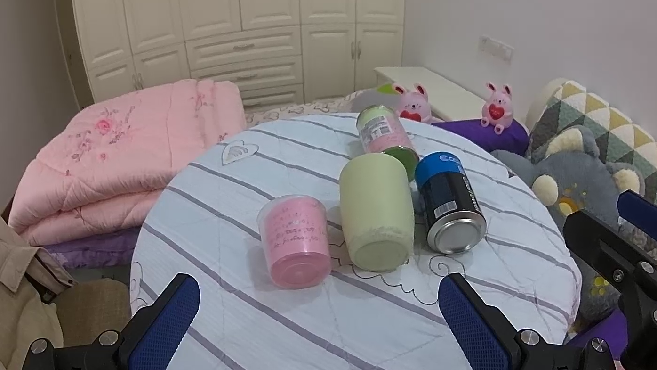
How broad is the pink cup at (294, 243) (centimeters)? roughly 6.0 cm
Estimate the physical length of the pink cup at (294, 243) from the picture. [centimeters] roughly 8.7 cm
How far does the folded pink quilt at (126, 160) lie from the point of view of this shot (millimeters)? roughly 752 mm
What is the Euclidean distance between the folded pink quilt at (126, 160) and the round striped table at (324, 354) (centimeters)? roughly 83.6 cm
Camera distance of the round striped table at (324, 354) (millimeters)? roughly 209 mm
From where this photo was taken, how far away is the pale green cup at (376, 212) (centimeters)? roughly 25.5 cm
